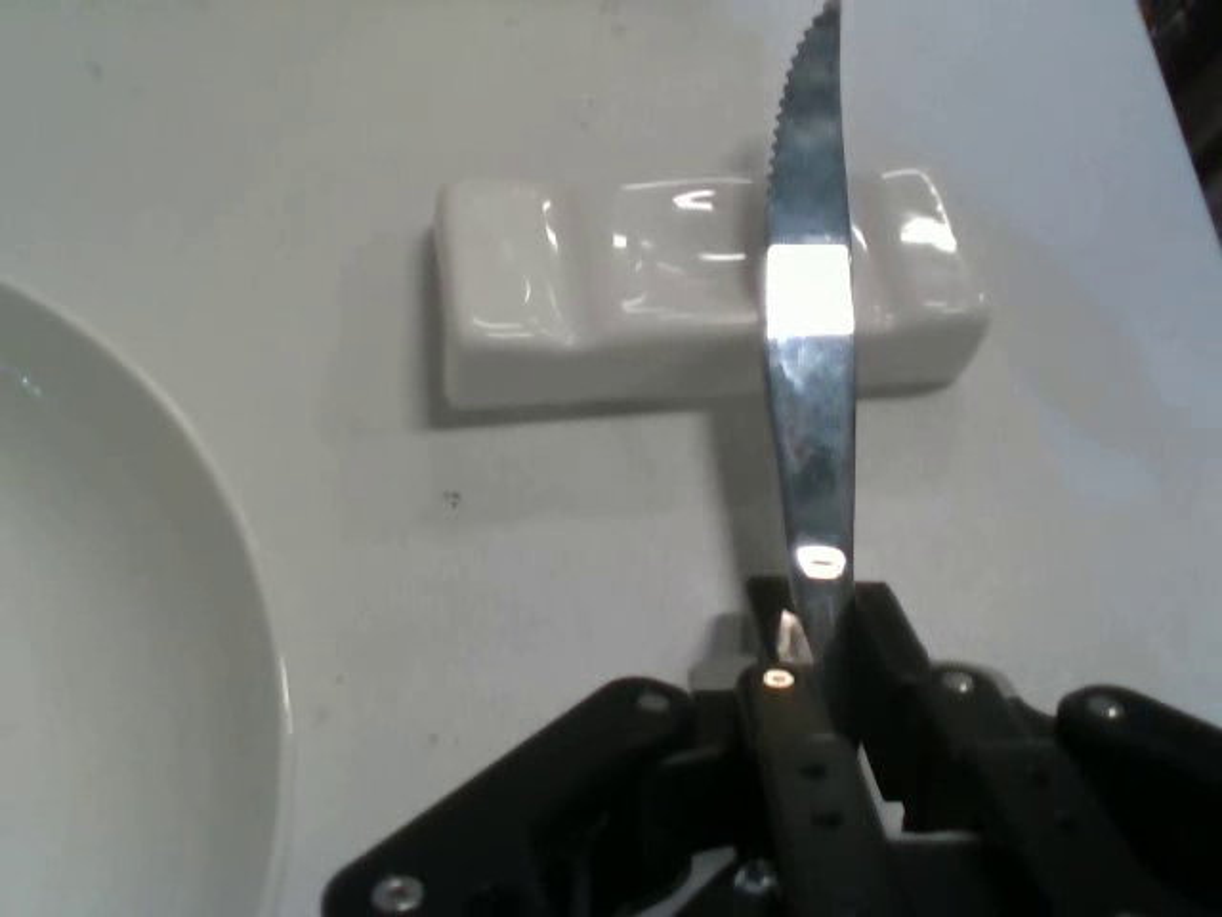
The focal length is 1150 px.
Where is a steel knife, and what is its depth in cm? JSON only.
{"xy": [808, 365], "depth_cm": 19.0}
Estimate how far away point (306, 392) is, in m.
0.204
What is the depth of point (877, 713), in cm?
15.2
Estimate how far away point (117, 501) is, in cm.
18.1
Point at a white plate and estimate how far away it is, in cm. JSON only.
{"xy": [115, 631], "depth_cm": 17.9}
